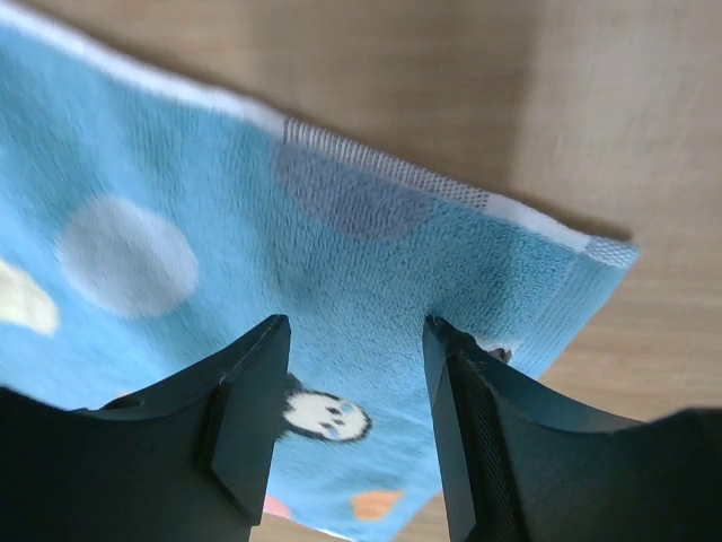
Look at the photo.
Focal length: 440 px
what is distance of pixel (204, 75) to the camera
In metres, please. The depth is 0.118 m.
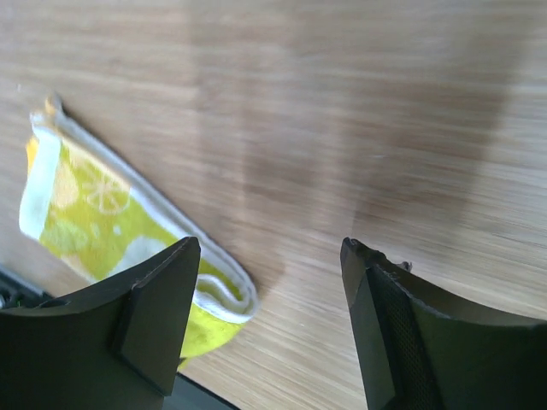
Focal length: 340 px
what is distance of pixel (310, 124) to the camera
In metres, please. The depth is 0.144 m.
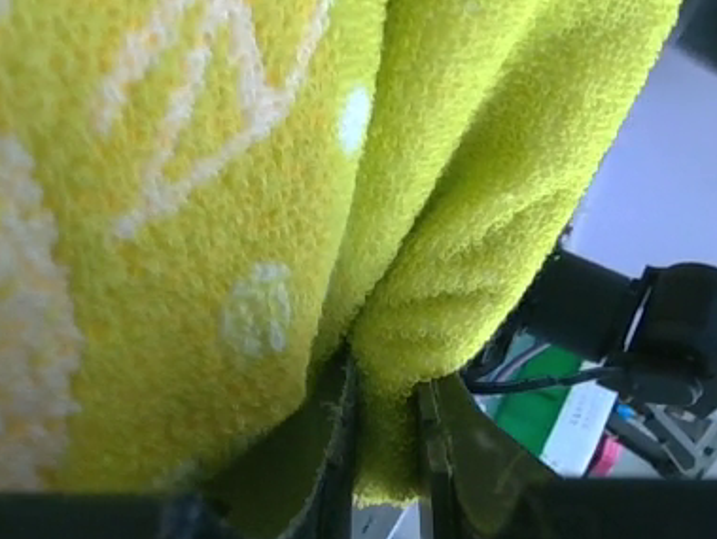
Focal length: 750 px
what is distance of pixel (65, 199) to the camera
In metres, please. The depth is 0.070 m.
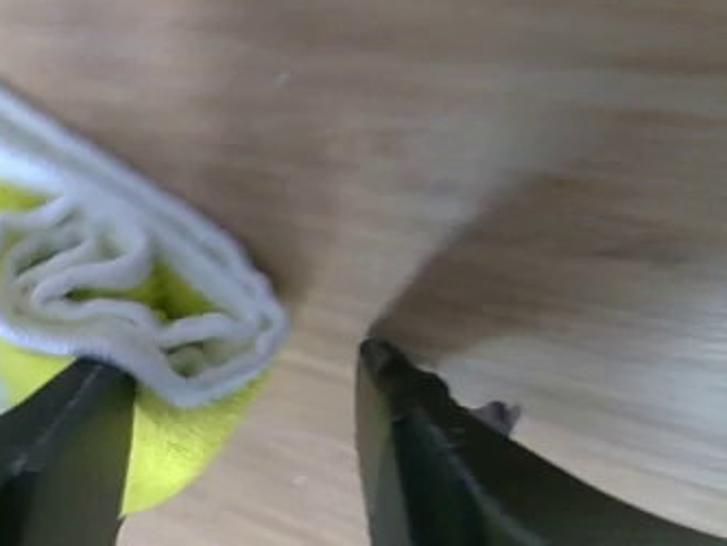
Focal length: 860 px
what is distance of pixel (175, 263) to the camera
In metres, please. The depth is 0.142 m.
